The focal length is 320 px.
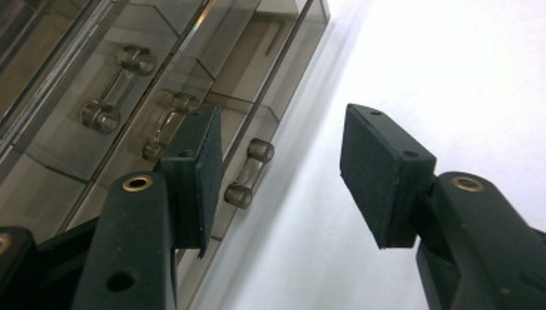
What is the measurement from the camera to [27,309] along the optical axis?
52mm

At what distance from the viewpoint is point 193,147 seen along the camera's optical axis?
77mm

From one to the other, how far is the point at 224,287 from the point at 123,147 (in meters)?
0.09

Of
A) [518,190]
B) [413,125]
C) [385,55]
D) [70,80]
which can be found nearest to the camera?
[70,80]

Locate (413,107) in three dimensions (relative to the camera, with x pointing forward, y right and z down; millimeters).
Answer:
(166, 71, -24)

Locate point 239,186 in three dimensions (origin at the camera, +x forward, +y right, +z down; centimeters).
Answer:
(16.0, -1.7, 1.5)

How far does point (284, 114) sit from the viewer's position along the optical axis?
0.19 meters

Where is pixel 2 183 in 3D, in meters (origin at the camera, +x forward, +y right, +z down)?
(0.096, -0.084, 0.009)

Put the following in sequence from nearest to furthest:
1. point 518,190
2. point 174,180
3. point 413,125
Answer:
point 174,180, point 518,190, point 413,125

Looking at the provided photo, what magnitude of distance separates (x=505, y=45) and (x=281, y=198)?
13.6cm

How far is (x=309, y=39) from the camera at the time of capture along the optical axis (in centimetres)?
19.9

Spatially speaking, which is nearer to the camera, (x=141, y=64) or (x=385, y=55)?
(x=141, y=64)

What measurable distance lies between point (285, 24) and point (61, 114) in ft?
0.49

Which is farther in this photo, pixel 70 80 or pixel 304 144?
pixel 304 144

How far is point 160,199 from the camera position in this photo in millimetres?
62

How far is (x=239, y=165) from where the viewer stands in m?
0.17

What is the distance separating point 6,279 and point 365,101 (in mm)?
165

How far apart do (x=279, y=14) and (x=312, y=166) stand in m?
0.10

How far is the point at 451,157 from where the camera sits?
5.95 inches

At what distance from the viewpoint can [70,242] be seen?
0.06m

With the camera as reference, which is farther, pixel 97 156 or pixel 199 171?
pixel 97 156

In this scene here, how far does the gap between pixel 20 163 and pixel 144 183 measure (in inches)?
2.44

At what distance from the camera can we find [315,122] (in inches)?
7.16
